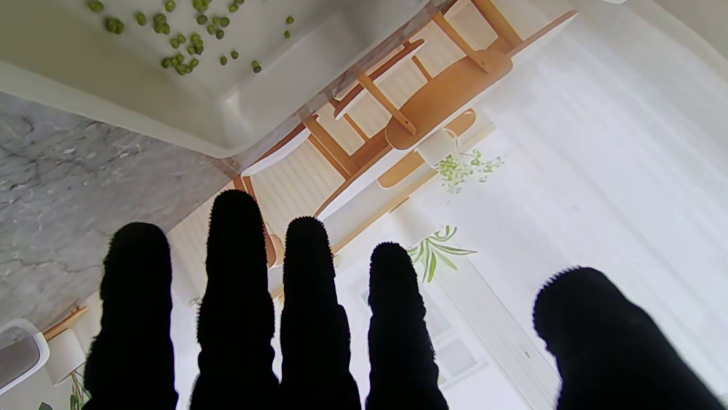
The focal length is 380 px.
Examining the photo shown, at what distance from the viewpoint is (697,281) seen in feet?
1.38

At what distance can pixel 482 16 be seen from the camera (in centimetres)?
51.8

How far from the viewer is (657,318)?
0.42 m

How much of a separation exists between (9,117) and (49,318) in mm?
504

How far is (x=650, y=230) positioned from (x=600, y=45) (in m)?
0.22

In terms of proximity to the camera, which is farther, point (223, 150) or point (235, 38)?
point (223, 150)

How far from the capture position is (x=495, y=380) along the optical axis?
44.4 cm

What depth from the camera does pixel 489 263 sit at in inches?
18.24

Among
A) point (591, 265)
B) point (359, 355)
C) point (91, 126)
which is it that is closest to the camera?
point (91, 126)

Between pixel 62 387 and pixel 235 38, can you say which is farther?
pixel 62 387

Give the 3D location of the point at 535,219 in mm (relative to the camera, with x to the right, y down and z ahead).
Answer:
(199, 18, 459)

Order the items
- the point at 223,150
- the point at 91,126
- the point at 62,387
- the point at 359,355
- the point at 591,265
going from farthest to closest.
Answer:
the point at 62,387, the point at 359,355, the point at 591,265, the point at 223,150, the point at 91,126

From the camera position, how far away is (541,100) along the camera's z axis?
0.48 meters

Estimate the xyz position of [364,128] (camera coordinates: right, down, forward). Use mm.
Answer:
(-2, -104, 527)

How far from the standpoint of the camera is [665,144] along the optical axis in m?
0.45

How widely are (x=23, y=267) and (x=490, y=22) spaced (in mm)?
597

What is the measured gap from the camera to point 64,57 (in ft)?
0.43

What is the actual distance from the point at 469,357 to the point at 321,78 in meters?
0.36

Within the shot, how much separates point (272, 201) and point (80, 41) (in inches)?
15.79

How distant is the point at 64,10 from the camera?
0.15 m

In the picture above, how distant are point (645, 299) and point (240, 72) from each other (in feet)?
1.53

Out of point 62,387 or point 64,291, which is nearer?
point 64,291

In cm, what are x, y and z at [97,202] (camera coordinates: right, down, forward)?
(-23.8, -0.2, 31.3)
